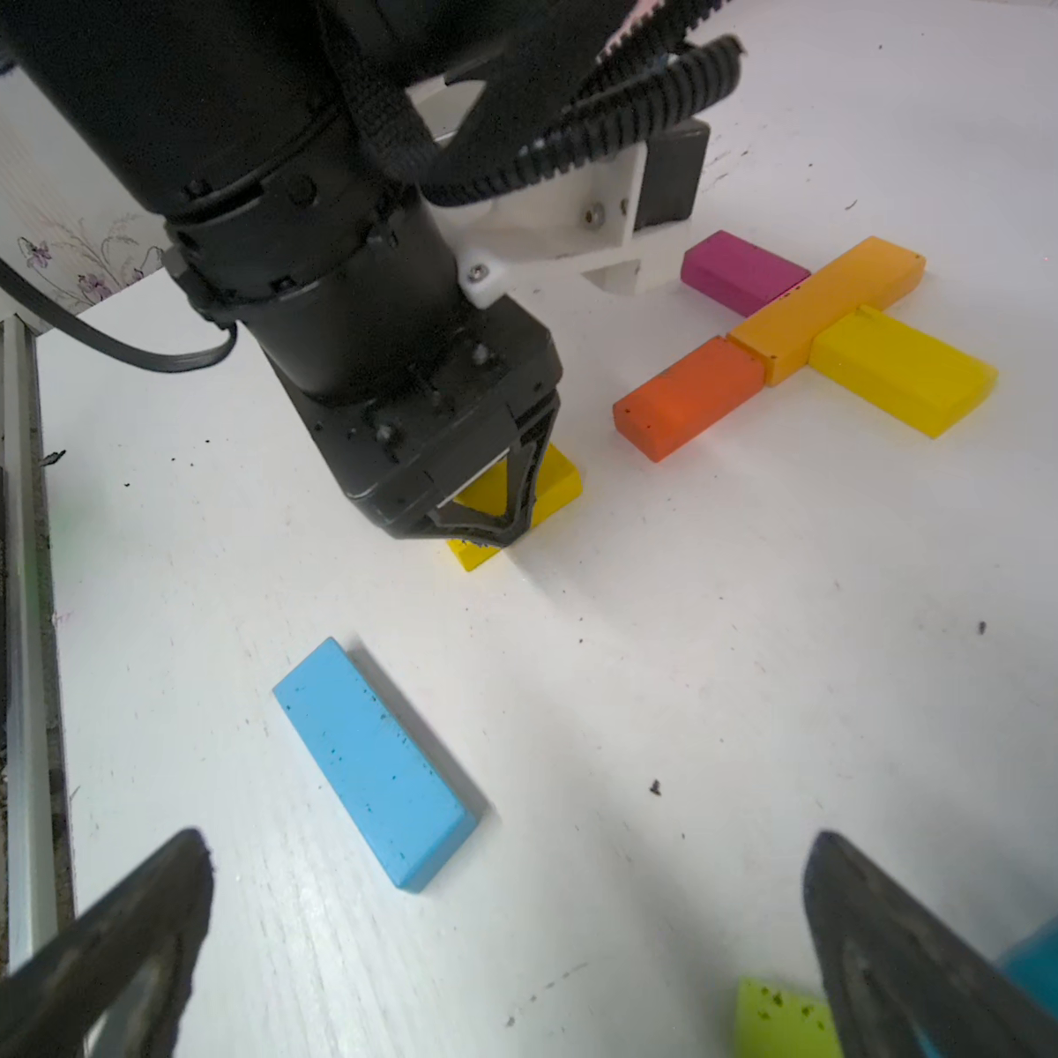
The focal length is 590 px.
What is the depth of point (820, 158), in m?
0.357
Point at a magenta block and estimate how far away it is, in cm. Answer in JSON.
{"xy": [737, 270], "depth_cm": 29.8}
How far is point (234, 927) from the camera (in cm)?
19.3
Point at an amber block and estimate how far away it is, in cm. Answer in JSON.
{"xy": [825, 307], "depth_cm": 26.7}
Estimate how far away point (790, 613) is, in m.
0.206
